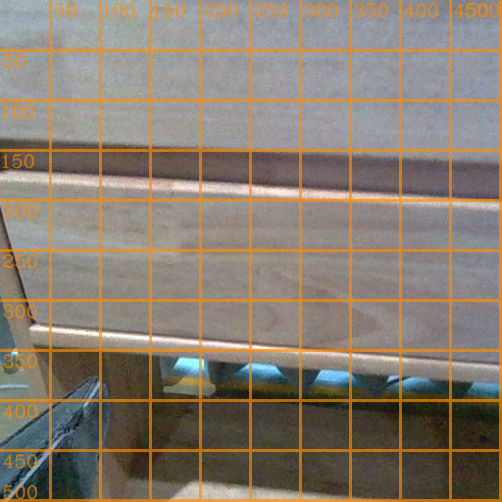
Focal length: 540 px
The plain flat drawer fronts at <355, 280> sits 30.1 cm from the gripper's fingertips.
